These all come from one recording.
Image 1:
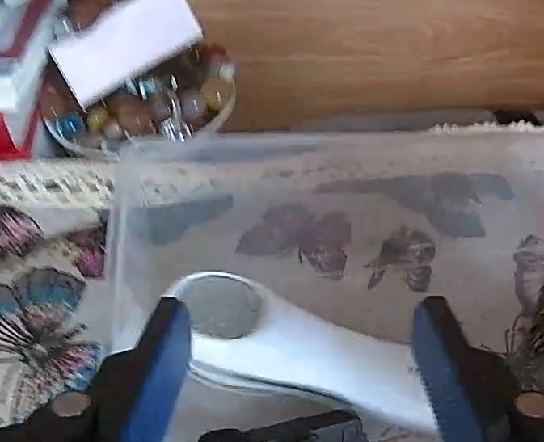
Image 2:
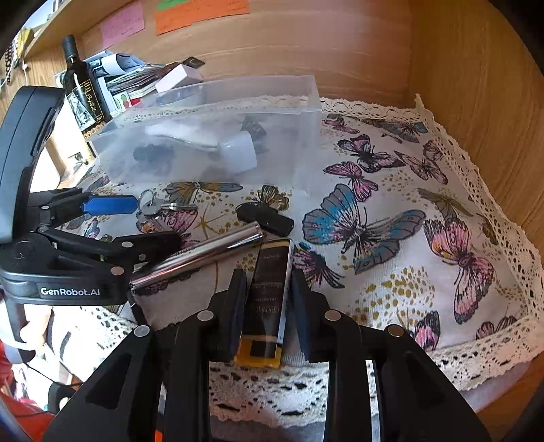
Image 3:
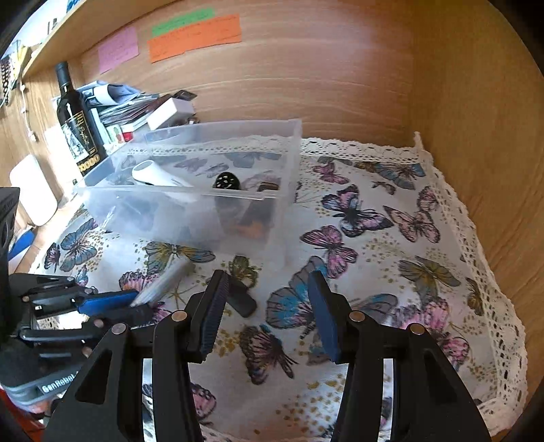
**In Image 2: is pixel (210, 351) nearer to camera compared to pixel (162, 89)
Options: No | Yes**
Yes

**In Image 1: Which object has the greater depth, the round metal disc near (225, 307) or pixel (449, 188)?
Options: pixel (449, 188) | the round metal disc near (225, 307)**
pixel (449, 188)

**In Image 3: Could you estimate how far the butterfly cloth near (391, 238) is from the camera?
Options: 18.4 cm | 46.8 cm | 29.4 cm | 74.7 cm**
18.4 cm

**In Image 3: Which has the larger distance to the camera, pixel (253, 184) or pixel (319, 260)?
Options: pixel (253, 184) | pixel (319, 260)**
pixel (253, 184)

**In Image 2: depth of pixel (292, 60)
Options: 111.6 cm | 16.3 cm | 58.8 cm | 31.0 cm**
31.0 cm

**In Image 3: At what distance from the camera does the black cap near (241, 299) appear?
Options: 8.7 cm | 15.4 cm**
15.4 cm

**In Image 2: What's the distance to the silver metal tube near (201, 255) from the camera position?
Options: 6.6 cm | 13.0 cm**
13.0 cm

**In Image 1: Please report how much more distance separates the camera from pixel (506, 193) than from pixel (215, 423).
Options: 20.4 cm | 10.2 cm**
10.2 cm

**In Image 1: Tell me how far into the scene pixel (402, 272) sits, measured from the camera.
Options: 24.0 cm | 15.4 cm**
24.0 cm

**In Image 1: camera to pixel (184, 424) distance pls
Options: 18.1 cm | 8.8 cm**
18.1 cm

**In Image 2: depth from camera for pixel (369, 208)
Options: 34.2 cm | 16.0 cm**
16.0 cm

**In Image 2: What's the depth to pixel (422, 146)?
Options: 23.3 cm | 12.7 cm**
23.3 cm

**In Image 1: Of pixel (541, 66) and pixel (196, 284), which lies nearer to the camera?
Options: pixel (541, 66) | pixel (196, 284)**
pixel (196, 284)

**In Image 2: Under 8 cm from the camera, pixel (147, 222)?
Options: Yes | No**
No

